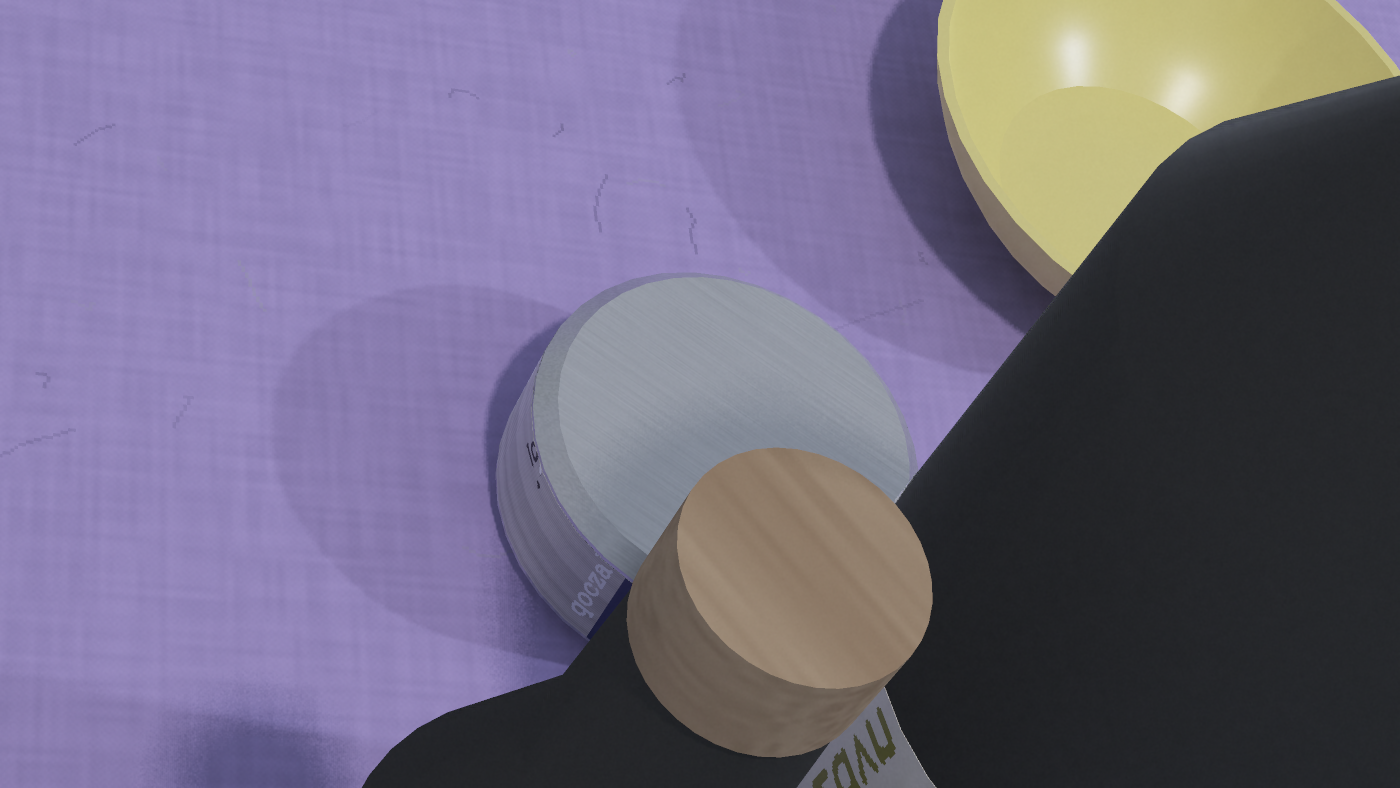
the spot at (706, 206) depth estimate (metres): 0.631
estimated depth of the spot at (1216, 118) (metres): 0.698
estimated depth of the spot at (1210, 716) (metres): 0.334
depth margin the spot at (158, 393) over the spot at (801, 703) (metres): 0.263
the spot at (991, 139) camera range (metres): 0.666
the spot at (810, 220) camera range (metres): 0.640
